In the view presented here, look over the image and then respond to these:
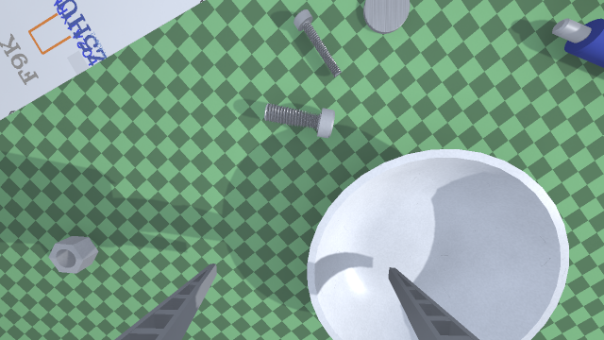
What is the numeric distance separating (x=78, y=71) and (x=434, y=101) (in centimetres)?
16.6

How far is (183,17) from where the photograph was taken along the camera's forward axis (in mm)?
99

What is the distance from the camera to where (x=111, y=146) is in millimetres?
111

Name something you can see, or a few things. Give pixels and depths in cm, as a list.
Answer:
- nut [80,250]: 11.4 cm
- coin [385,14]: 9.3 cm
- bowl [443,246]: 10.8 cm
- bolt [302,118]: 9.6 cm

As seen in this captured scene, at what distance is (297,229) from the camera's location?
4.48 inches

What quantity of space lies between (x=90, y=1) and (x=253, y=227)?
0.13 metres

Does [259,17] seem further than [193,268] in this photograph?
No

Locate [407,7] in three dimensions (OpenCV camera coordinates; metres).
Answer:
(0.044, -0.068, 0.092)

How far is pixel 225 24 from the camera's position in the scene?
9.8cm

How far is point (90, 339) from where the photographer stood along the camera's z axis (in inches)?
5.20

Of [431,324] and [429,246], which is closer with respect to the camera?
[431,324]

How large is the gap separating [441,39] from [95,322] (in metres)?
0.23

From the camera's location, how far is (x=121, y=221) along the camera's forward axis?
118 mm

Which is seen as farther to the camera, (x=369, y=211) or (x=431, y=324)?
(x=369, y=211)

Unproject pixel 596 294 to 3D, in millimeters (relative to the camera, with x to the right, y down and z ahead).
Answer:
(150, 63, 113)

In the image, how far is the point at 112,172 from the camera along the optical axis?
11.3 centimetres

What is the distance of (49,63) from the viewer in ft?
0.34

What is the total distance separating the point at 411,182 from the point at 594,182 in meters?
0.09
